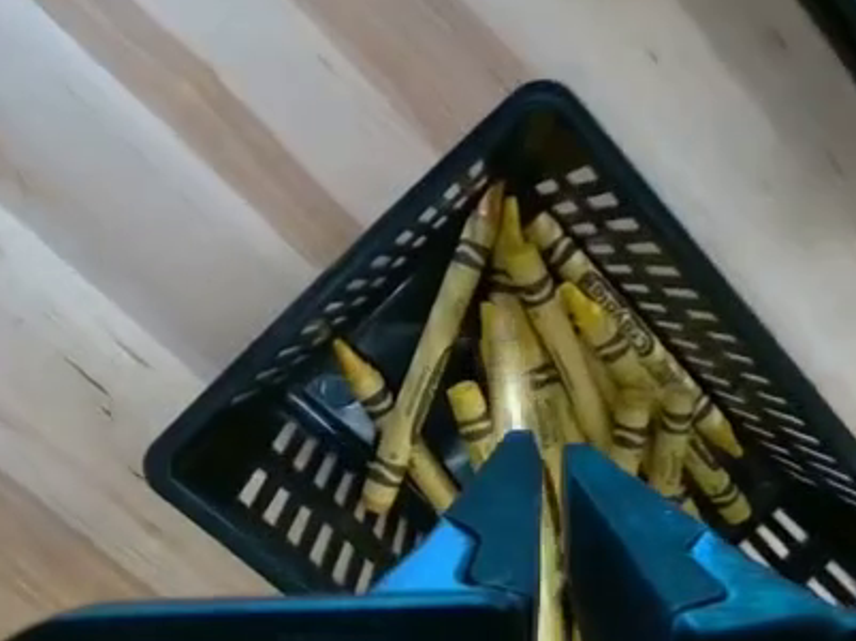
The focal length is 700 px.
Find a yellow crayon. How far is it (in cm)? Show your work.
Pixel: (479, 229)
Edge pixels: (371, 509), (497, 184)
Size in the image = √((497 - 371)² + (509 - 184)²) = 349 px
Real size ≈ 8.8 cm
Distance = focal length × real size / size in the image = 700 × 8.8 / 349 = 17.7 cm
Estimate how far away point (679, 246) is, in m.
0.142
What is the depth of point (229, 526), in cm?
14.1
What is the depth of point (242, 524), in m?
0.144
